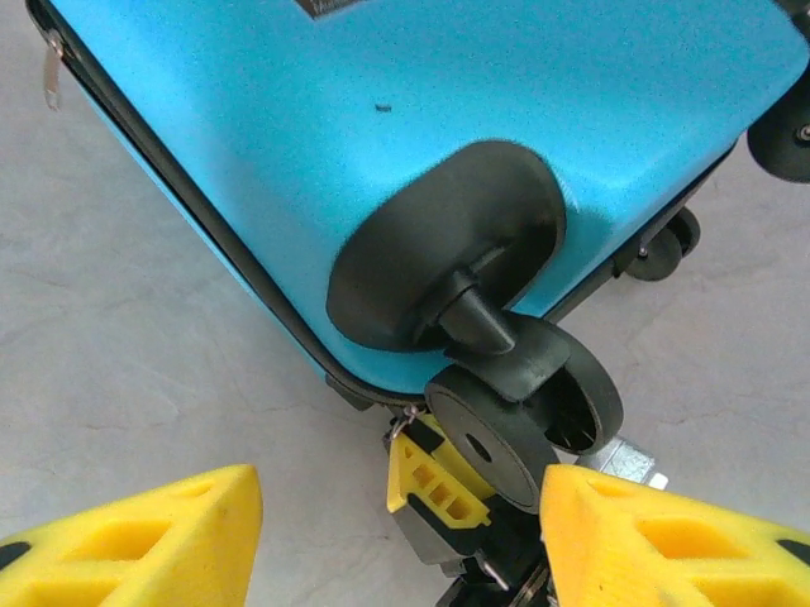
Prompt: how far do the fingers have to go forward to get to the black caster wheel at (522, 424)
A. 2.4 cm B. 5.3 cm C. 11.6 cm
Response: B

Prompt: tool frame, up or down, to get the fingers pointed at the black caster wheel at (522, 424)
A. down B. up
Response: A

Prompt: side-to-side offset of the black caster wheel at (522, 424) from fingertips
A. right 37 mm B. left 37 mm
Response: A

